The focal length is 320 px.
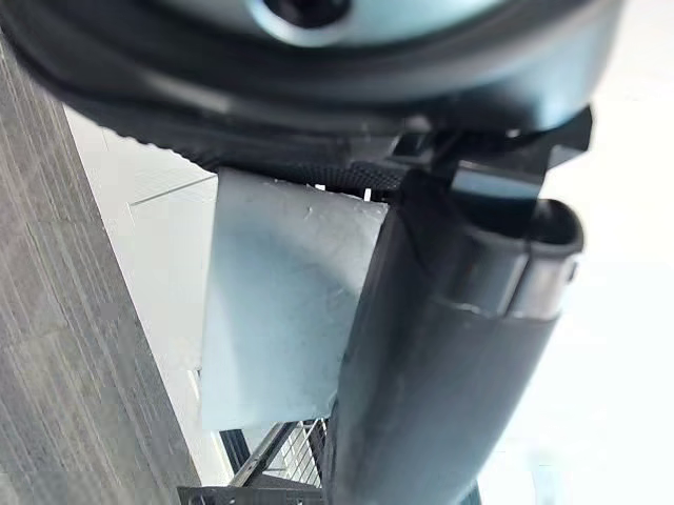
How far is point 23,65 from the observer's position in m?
0.05

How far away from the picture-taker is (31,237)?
2.005ft

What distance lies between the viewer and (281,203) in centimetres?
8.3

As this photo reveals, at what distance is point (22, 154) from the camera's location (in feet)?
2.05

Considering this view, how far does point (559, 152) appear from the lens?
5.2cm

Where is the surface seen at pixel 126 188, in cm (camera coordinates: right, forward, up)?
(-49.0, 69.3, 16.9)

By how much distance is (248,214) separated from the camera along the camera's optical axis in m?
0.08

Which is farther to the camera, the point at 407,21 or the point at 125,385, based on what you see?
the point at 125,385

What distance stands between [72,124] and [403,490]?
981 millimetres

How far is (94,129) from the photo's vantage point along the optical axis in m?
0.69

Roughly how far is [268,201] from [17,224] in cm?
79.9

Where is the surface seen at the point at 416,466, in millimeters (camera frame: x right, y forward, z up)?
(13, 64, -41)

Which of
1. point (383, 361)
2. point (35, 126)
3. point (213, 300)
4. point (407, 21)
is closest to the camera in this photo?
point (407, 21)

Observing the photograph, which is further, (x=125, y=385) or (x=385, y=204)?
(x=125, y=385)

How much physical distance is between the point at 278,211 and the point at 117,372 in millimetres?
832

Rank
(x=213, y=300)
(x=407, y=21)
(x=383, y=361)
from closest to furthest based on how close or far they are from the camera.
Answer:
(x=407, y=21)
(x=383, y=361)
(x=213, y=300)

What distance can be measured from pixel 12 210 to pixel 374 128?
2.777ft

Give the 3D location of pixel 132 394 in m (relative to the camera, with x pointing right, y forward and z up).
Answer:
(-0.497, 0.720, -0.290)

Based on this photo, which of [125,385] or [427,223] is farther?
[125,385]

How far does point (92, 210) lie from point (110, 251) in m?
0.10

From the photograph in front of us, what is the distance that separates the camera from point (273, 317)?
0.08 metres

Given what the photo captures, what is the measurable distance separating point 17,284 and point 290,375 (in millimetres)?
772

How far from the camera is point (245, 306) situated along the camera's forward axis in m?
0.08
